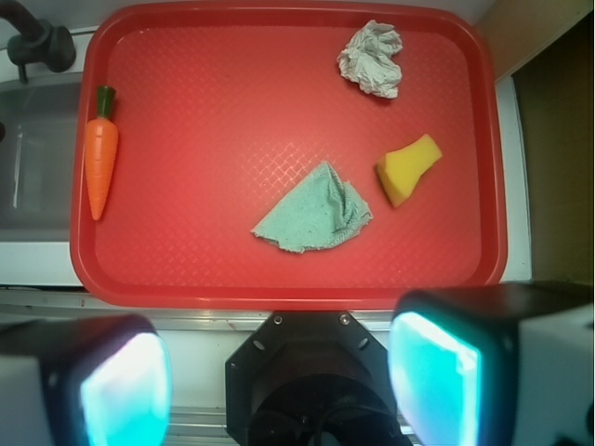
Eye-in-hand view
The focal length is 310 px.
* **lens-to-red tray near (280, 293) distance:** 281 millimeters
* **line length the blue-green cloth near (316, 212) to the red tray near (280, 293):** 81 millimeters
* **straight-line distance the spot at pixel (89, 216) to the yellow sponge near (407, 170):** 300 millimeters
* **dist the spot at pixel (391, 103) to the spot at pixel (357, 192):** 103 millimeters
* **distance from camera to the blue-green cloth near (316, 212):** 284 millimeters
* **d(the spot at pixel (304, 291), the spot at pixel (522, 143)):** 278 millimeters
